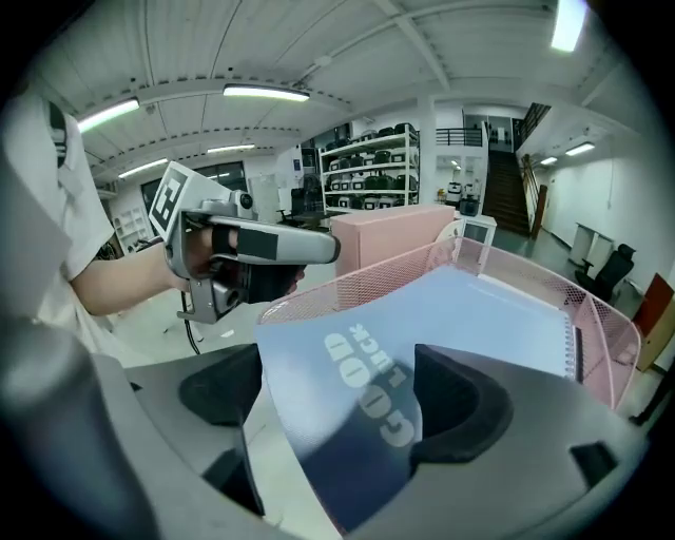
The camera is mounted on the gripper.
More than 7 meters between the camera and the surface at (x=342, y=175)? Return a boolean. False
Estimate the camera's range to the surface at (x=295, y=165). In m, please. 5.83 meters or so.
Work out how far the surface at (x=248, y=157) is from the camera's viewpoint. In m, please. 4.61 meters from the camera.
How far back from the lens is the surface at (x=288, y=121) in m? Estimated at 3.00 meters.
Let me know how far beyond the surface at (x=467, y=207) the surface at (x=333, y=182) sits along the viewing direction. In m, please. Looks like 1.80 meters.
